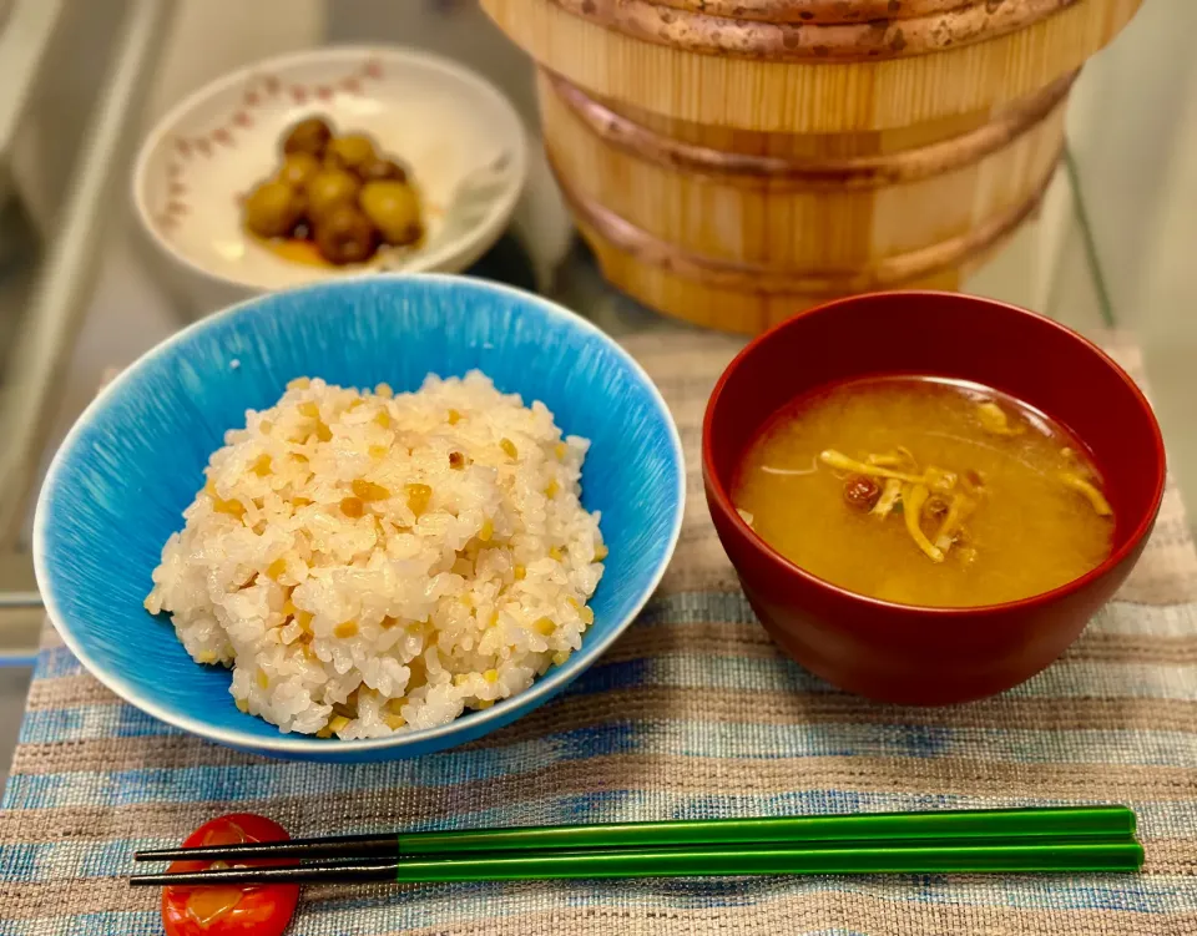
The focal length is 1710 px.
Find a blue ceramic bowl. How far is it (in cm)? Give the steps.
Pixel: (333, 345)
Opposite edges: (34, 550), (657, 395)
Apparent span = √((657 − 34)² + (550 − 395)²) = 642 px
Physical span ≈ 15.5 cm
Distance from the camera = focal length × physical span / apparent span = 1710 × 15.5 / 642 = 41.3 cm
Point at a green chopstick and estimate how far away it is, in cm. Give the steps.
Pixel: (706, 861)
Opposite edges: (137, 876), (1140, 854)
Apparent span = √((1140 − 137)² + (876 − 854)²) = 1003 px
Physical span ≈ 21.0 cm
Distance from the camera = focal length × physical span / apparent span = 1710 × 21.0 / 1003 = 35.8 cm
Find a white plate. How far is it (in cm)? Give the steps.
Pixel: (354, 100)
Opposite edges: (134, 186), (523, 133)
Apparent span = √((523 − 134)² + (186 − 133)²) = 393 px
Physical span ≈ 12.8 cm
Distance from the camera = focal length × physical span / apparent span = 1710 × 12.8 / 393 = 55.7 cm
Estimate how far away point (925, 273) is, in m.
0.464
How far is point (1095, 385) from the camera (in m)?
0.391
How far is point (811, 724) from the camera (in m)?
0.391
